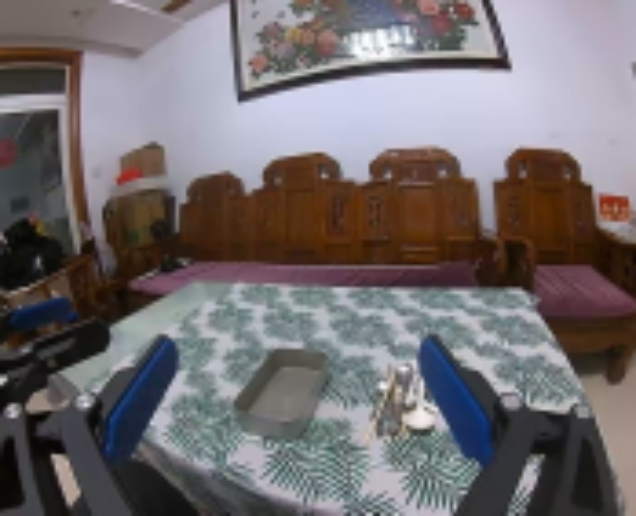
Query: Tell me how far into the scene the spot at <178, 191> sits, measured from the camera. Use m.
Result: 2.23
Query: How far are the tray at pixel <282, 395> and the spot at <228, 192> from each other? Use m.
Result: 1.74
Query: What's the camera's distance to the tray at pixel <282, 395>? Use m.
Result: 0.53
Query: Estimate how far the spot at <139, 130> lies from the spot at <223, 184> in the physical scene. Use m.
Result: 1.22
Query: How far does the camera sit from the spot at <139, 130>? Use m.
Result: 2.24
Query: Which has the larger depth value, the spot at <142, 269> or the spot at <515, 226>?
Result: spot at <142, 269>
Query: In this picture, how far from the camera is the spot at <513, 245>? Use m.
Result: 1.01
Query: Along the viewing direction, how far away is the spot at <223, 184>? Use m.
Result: 2.01
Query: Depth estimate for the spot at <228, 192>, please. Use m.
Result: 2.01
